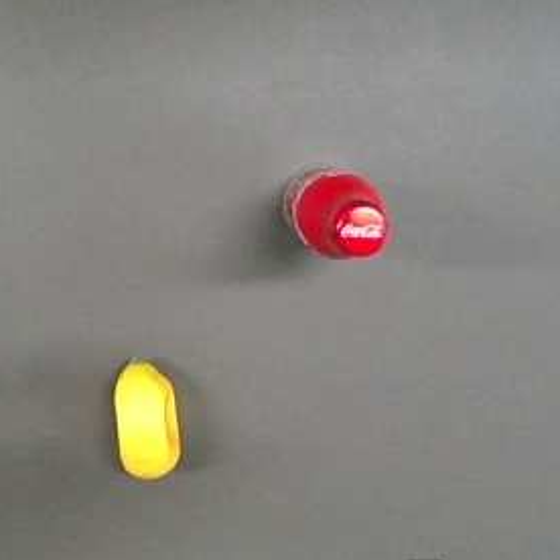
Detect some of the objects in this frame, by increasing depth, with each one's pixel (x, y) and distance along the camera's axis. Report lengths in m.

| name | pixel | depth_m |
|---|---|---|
| red coca-cola bottle | [335, 214] | 0.448 |
| yellow object | [149, 439] | 0.553 |

